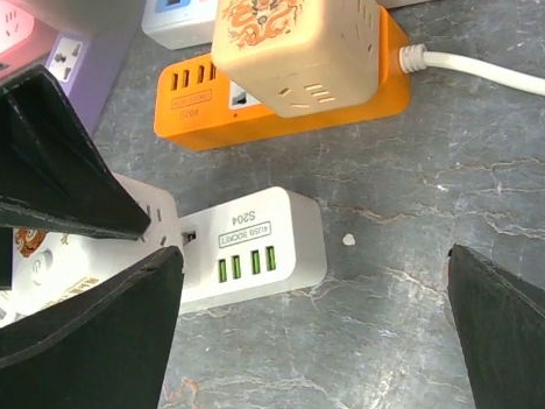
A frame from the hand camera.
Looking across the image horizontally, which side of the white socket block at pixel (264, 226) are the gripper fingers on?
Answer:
Right
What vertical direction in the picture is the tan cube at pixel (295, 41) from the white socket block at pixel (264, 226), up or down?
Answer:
Up
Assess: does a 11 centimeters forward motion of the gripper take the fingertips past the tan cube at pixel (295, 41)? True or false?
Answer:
True
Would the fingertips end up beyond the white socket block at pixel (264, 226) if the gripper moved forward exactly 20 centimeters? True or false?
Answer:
True
